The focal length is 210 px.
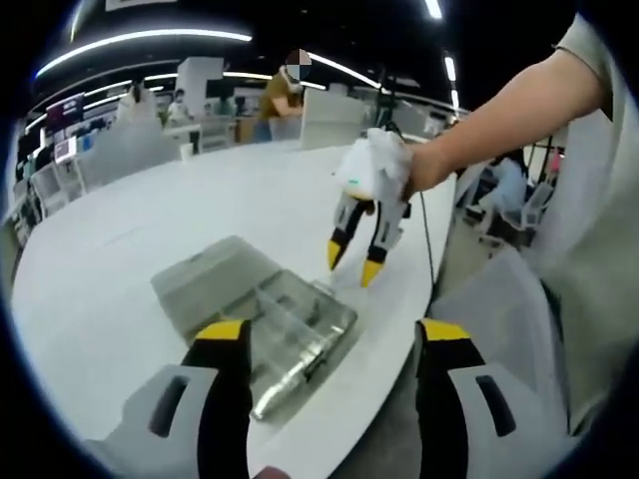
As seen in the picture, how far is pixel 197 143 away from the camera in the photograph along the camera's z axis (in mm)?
2218

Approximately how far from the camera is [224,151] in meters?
1.04

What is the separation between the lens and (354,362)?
219 millimetres

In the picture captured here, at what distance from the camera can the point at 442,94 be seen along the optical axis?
11.561 feet

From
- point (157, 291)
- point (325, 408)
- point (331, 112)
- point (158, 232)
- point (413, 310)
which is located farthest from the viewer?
point (331, 112)

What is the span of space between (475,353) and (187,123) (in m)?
3.29

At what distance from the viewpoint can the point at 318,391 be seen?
183 mm

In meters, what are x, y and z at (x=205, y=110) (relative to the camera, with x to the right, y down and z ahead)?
(-2.267, -2.243, 2.934)

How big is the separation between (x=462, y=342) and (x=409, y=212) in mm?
212

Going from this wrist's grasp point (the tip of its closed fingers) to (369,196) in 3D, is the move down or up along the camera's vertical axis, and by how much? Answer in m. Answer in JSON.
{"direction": "up", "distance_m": 0.086}

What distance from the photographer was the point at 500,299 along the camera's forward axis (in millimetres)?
180

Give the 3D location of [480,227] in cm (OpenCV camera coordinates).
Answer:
(200.0, -7.0, 226.8)

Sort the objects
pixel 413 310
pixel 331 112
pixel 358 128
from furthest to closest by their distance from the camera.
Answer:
1. pixel 358 128
2. pixel 331 112
3. pixel 413 310

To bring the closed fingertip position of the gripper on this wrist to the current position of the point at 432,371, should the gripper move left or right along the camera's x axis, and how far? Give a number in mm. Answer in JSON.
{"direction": "right", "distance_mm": 45}

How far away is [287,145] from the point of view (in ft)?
4.20

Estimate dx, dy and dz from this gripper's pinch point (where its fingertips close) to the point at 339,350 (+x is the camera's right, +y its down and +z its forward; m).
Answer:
(0.017, 0.096, 0.108)

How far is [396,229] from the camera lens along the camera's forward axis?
254 mm

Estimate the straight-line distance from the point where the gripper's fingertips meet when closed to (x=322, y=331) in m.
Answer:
0.15

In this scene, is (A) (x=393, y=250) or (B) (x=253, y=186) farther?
(B) (x=253, y=186)

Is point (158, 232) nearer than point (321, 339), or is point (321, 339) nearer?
point (321, 339)

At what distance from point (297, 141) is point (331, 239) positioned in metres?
1.37

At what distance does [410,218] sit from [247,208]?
447mm

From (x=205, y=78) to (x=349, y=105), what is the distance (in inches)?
137.31

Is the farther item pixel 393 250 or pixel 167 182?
pixel 167 182

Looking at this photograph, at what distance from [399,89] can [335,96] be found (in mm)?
3740

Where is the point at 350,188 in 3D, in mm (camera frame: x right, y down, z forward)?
(23, -45, 211)

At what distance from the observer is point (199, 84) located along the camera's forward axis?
2688 millimetres
